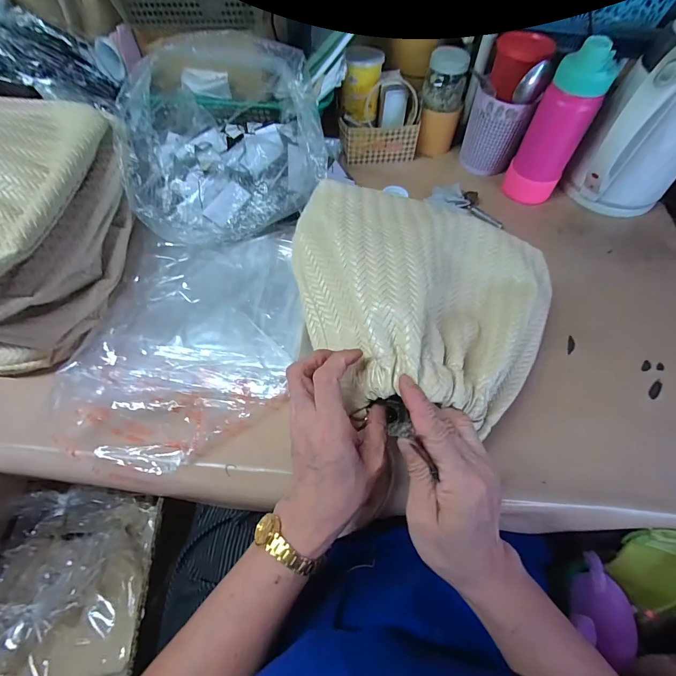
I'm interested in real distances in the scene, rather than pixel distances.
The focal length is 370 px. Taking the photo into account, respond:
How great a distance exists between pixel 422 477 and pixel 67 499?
0.747 metres

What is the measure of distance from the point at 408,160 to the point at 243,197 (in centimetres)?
33.4

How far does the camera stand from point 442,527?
0.797ft

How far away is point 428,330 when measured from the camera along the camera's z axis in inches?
11.82

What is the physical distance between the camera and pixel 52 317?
38.7cm

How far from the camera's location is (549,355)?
449 millimetres

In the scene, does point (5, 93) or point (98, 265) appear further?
point (5, 93)

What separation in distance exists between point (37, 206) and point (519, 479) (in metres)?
0.544

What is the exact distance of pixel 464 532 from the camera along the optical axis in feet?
0.785

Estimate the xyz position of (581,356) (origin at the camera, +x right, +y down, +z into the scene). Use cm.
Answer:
(29.8, 2.3, 44.7)

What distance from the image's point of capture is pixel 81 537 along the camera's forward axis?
2.202 feet

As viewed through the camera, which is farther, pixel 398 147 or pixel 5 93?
pixel 398 147

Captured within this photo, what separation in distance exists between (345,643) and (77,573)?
0.584 meters

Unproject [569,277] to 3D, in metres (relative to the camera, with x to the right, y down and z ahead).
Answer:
(0.319, -0.083, 0.504)

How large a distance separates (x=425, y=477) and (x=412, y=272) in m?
0.158

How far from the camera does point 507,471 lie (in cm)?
39.0

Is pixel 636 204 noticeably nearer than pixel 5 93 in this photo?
No

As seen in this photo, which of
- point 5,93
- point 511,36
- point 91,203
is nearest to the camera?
point 91,203

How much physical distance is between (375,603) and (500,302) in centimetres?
30.3

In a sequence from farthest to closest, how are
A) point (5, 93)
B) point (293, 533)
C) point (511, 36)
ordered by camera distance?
point (511, 36)
point (5, 93)
point (293, 533)

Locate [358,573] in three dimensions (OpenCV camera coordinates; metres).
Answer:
(0.020, 0.236, 0.366)

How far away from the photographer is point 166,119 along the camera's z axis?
510mm

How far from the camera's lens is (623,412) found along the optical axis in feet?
1.364
